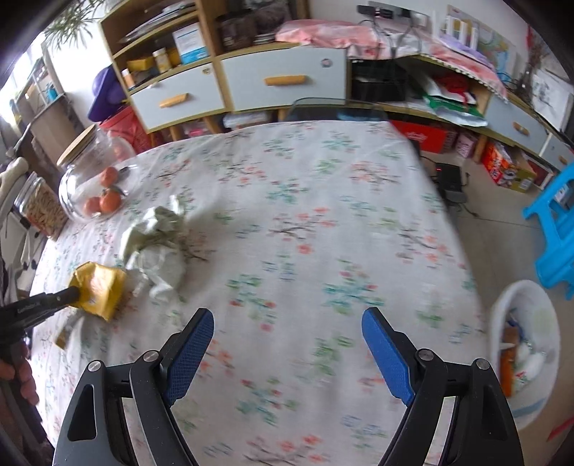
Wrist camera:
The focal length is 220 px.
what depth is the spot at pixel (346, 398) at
Roughly 0.129 meters.
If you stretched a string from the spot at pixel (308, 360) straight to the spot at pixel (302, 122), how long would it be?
About 0.316 meters, straight-line.
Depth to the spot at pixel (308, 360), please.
Roughly 0.147 meters from the viewpoint.
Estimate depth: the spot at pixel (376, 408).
I'd estimate 0.121 meters.
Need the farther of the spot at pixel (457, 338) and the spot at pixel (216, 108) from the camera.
The spot at pixel (216, 108), by depth.
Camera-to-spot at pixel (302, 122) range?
0.298 meters from the camera.
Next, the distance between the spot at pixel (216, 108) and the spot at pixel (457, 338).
That's roughly 0.831 meters.
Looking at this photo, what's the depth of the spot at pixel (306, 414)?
The camera is 0.126 meters from the spot at pixel (306, 414).
